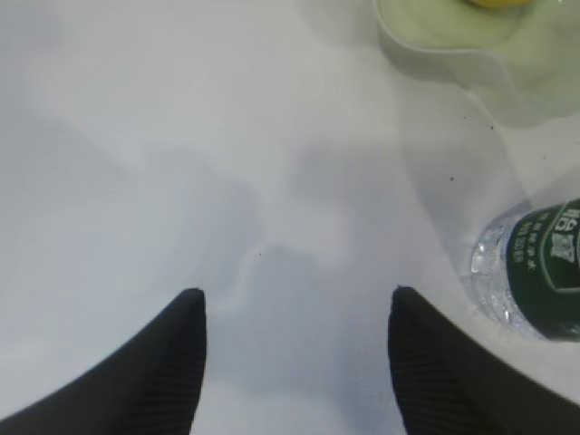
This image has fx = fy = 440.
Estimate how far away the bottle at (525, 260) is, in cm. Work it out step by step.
True size ~ 5.4 cm
Endpoints: (525, 214), (525, 333)
Size in pixels = 333 - 214 = 119 px
Distance = focal length * true size / size in pixels = 440 * 5.4 / 119 = 20.0 cm
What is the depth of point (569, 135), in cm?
26.6
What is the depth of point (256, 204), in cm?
20.5
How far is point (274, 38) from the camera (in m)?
0.228
